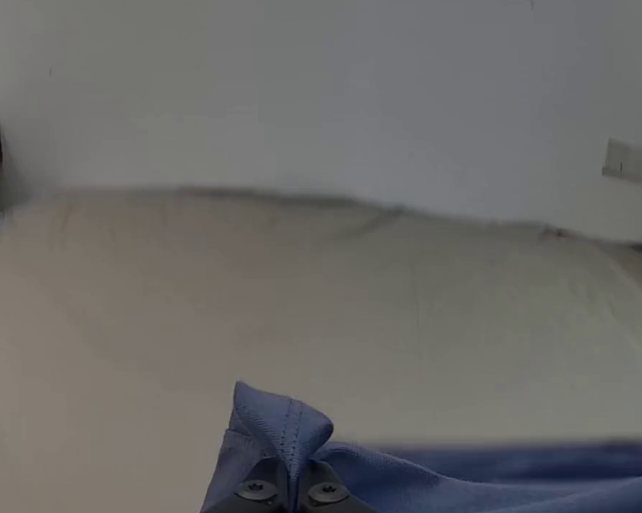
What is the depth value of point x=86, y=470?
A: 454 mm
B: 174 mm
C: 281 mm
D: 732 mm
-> C
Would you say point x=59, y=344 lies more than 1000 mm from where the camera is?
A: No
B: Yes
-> A
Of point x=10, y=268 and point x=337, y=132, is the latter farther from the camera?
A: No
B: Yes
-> B
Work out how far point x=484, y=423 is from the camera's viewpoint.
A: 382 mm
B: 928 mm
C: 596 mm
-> A
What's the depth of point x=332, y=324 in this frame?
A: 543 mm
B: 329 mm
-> A
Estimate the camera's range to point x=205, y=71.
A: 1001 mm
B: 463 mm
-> A
